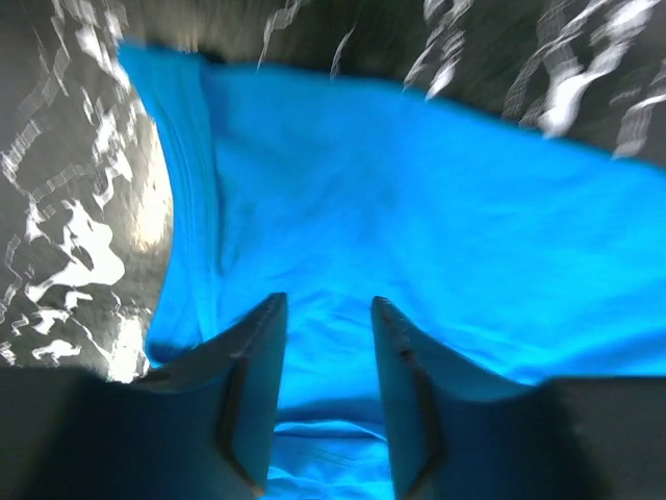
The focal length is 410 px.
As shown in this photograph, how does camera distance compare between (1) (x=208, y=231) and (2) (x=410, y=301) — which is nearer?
(1) (x=208, y=231)

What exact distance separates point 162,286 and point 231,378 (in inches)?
5.00

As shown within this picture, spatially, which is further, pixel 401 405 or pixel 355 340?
pixel 355 340

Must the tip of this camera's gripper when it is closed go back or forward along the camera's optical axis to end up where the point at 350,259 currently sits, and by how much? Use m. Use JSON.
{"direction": "forward", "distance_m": 0.036}

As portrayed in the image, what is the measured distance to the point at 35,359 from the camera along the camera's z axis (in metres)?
0.204

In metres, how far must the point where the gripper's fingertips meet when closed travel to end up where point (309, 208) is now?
0.045

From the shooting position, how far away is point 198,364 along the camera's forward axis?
8.3 cm

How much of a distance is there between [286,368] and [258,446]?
0.394 feet

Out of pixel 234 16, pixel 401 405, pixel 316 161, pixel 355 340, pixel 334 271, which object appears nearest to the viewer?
pixel 401 405

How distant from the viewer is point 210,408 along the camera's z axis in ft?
0.197

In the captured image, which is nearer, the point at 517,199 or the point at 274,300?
the point at 274,300

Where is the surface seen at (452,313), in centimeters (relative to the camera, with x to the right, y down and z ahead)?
(6.0, 3.0, 20.5)

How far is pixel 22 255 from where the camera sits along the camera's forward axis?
0.569 ft

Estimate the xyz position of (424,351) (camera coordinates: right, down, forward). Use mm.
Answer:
(21, 22, 93)

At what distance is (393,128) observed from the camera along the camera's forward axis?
6.17 inches

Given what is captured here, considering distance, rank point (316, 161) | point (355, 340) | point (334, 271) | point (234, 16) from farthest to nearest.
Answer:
point (355, 340) > point (334, 271) > point (316, 161) > point (234, 16)

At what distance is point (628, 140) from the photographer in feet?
0.550

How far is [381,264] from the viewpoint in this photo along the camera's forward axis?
0.617 feet

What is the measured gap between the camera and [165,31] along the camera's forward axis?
0.446 ft

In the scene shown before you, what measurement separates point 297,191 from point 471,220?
0.078m

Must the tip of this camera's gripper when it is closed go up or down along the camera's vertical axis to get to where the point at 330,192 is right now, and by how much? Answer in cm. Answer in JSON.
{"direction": "up", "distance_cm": 4.5}

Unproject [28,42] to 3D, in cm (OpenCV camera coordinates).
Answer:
(-10.2, -7.1, 13.4)

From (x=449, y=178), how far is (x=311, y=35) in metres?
0.077

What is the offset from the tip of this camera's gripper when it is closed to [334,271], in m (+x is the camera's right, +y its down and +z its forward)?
(0.002, -0.011, 0.039)

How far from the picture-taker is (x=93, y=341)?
0.201 m

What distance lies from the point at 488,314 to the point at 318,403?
0.105 meters

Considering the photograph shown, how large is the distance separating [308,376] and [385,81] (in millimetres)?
151
